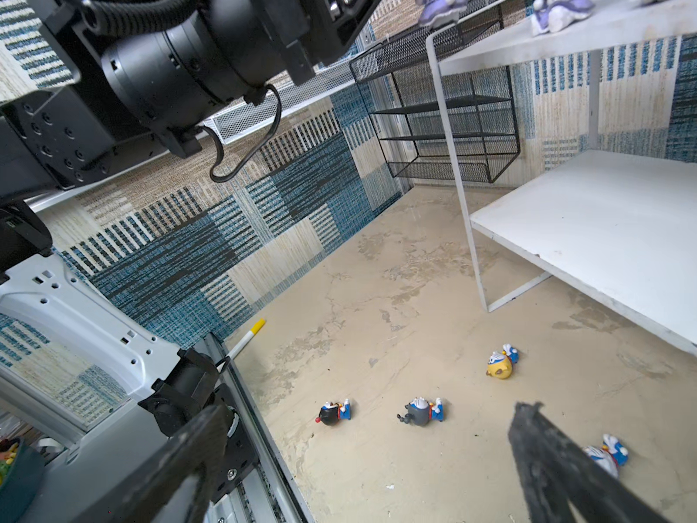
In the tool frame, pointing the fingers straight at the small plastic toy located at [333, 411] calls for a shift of 4.4 cm to the left and 27.5 cm down.
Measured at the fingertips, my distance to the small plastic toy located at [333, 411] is 35.2 cm.
